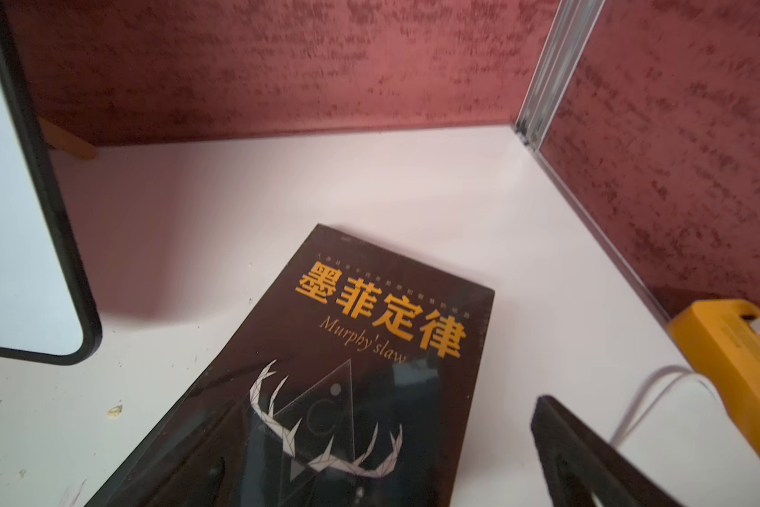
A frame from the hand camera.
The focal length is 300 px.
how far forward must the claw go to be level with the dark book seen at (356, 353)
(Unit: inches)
2.9 in

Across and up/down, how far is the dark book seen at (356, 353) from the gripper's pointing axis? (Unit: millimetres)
left 18 mm; down 49 mm

